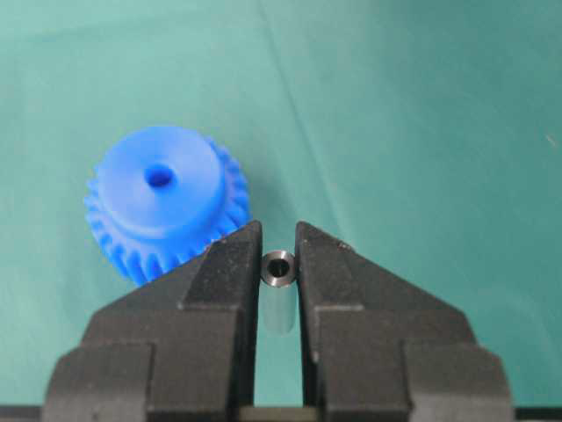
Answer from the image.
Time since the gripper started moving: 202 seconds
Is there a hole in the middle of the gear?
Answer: Yes, the gear has a hole in its middle.
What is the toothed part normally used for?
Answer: Transmitting rotation as a gear
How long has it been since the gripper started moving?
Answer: It has been 202 seconds since the gripper started moving.
the depth at the surface at column 226, row 352, in centimetres?
Answer: 9cm.
How do the silvery shaft at pixel column 278, row 267 and the surface at column 333, row 192 compare, which is closer to the camera?
Answer: The silvery shaft at pixel column 278, row 267.
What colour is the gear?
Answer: The gear is blue.
